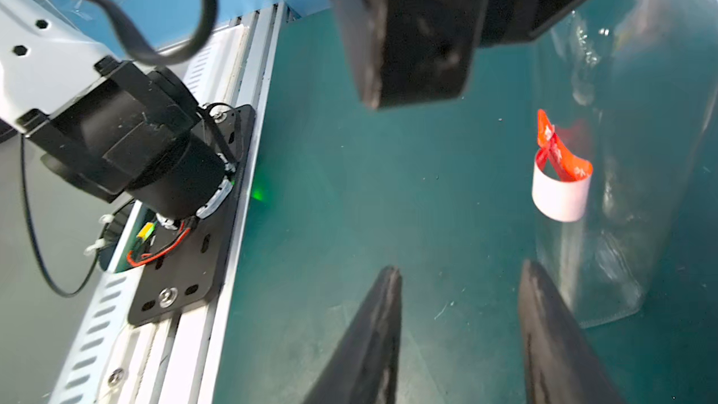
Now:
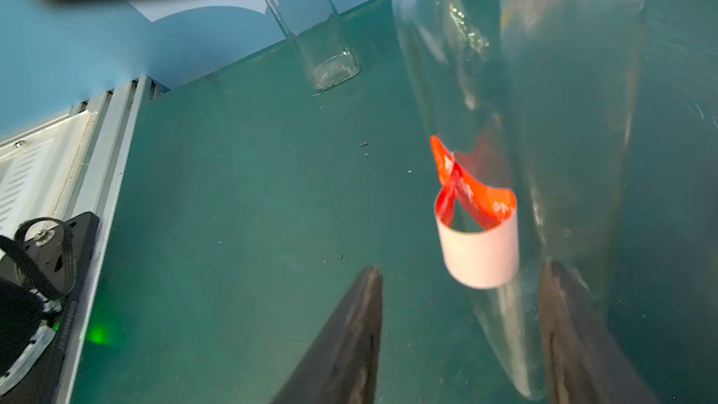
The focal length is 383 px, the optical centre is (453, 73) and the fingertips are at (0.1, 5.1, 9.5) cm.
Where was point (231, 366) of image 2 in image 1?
[351, 238]
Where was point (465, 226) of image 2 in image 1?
[551, 175]
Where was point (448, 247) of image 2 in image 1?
[537, 184]
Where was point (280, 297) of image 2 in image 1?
[389, 198]
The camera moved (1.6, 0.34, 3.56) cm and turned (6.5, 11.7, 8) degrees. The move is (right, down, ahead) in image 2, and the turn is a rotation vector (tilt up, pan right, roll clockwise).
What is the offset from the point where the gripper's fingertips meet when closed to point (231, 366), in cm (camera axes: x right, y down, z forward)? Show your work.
Match in image 1: (351, 238)
Lens distortion: small
With the camera's turn undone = (351, 238) rotated by (-6.5, -11.7, -8) degrees = (283, 329)
Parallax in x = 283 - 231 = 52 px
Pixels from centre = 283 - 453 = -170 px
Depth = (focal length · move right - pixels from centre · move ahead) / parallax = (383 · 1.6 - (-170) · 3.56) / 52 = (612.8 - (-605.2)) / 52 = 1218 / 52 = 23.4 cm
Right of the camera ≈ -13.6 cm
Down from the camera ≈ 16.7 cm
Offset = (right, down, depth) - fingertips = (-13.6, 16.7, 23.4) - (0.1, 5.1, 9.5) = (-13.7, 11.6, 13.9) cm
Between the fingers? no
